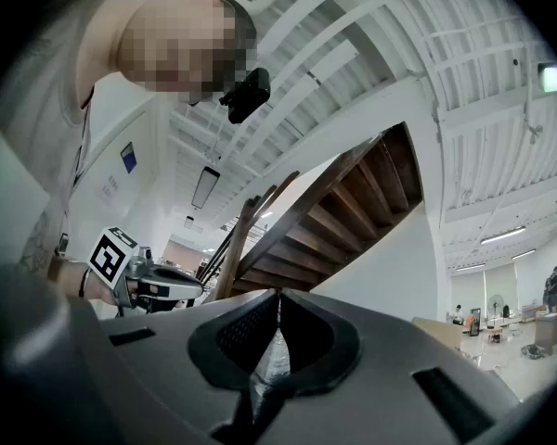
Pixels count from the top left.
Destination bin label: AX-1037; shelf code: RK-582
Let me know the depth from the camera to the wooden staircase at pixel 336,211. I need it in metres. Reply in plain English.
Estimated at 1.29 metres.
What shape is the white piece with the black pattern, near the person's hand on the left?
Like a cube, with flat, square-looking faces.
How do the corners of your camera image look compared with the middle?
The corners are dark, while the middle is brighter.
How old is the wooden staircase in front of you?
I can't tell its age from the photo.
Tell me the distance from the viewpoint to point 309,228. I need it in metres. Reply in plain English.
Looks like 1.38 metres.
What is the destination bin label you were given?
AX-1037
